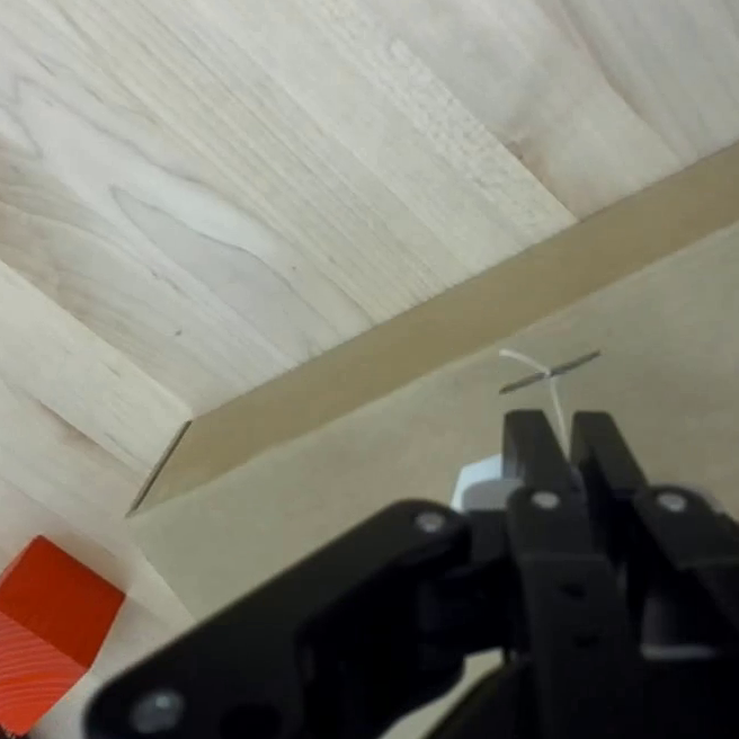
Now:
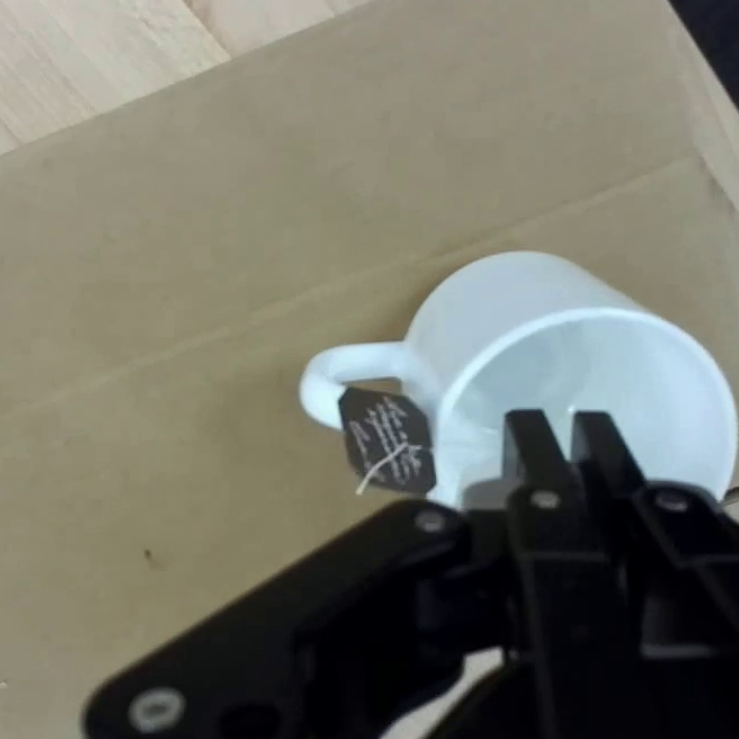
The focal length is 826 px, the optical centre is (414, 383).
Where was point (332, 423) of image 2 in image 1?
out of view
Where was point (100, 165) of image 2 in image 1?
[508, 380]
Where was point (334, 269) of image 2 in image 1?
[732, 450]
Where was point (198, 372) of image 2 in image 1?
hidden
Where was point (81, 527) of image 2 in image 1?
hidden
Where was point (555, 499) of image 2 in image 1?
on the gripper
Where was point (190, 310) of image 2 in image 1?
hidden
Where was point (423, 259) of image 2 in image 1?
out of view
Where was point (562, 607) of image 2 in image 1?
on the gripper
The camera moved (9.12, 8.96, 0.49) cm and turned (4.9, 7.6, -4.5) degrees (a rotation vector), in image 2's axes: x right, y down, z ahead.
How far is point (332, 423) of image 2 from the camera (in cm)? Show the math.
Same point in image 1: out of view, so can't triangulate
Depth by eye ≈ 21.5 cm
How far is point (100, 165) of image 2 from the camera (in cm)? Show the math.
Same point in image 1: (508, 380)
Lens distortion: small
With the camera's turn undone = (508, 380) rotated by (-4.9, -7.6, 4.5) degrees = (395, 454)
Parallax in x = 395 - 100 = 295 px
Pixels from centre = 395 - 414 = -19 px
Depth = (focal length * move right - pixels from centre * move ahead) / parallax = (826 * 9.12 - (-19) * 0.49) / 295 = (7533.12 - (-9.31)) / 295 = 7542.43 / 295 = 25.6 cm
